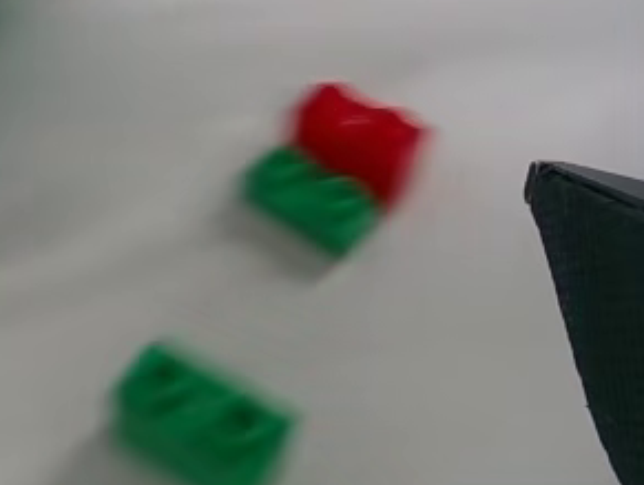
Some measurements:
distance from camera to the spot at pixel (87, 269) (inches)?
Maybe 8.2 inches.
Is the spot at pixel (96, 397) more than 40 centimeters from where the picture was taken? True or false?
false
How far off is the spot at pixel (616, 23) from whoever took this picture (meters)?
That's 0.300 meters.
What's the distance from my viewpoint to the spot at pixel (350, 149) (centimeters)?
Depth: 22.0 centimeters.
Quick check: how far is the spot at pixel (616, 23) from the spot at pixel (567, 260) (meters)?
About 0.224 meters, straight-line.
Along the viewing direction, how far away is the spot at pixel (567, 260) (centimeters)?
Maybe 10.2 centimeters.
